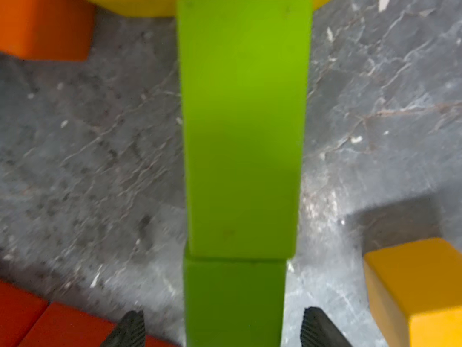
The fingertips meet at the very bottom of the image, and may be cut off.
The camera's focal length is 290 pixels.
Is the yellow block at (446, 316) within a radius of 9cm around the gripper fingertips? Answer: yep
